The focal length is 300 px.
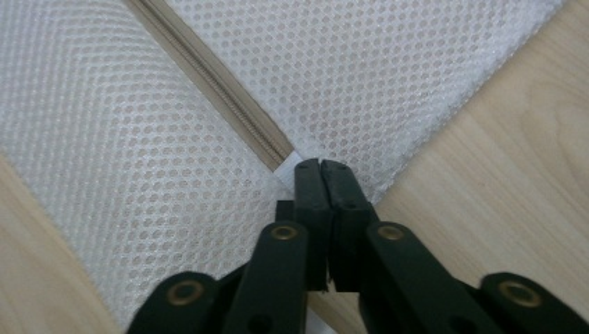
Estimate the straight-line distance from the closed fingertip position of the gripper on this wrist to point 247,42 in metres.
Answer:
0.064

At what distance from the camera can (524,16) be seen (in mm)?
105

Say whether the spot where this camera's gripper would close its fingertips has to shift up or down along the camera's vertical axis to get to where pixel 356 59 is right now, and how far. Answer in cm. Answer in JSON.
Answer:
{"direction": "up", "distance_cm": 4.6}

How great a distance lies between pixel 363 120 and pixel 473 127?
0.050 metres

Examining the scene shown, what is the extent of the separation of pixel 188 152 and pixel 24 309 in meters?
0.085

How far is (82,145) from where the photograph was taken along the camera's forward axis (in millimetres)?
98

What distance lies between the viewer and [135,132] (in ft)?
0.324

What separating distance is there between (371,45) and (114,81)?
0.088 m

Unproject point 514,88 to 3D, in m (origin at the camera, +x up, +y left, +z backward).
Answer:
(0.032, -0.088, -0.119)

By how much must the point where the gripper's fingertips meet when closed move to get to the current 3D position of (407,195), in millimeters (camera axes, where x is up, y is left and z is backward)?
(-2, -34, -1)

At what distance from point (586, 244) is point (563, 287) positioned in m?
0.018

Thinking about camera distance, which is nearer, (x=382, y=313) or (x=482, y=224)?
(x=382, y=313)

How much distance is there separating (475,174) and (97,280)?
0.449 feet

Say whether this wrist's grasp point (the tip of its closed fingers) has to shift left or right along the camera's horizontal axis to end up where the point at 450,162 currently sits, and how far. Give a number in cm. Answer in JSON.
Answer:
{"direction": "right", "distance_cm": 5.1}

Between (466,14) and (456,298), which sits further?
(466,14)

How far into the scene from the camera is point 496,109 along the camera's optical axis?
0.118 metres

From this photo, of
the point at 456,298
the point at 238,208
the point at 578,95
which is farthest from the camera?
the point at 578,95

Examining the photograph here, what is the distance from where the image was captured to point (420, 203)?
11.3 centimetres

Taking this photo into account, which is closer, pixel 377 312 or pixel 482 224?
pixel 377 312

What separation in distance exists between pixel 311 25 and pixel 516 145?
9.0cm

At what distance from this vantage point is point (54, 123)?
3.89 inches

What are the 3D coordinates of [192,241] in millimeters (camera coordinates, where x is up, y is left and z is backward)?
(-23, 32, -94)

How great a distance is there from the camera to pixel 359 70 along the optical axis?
0.103 metres

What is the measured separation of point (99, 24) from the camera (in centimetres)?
10.4

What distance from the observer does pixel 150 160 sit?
0.097 metres

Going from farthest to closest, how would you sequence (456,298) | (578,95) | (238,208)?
(578,95) → (238,208) → (456,298)

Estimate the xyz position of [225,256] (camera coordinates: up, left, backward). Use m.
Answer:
(-0.028, 0.021, -0.094)
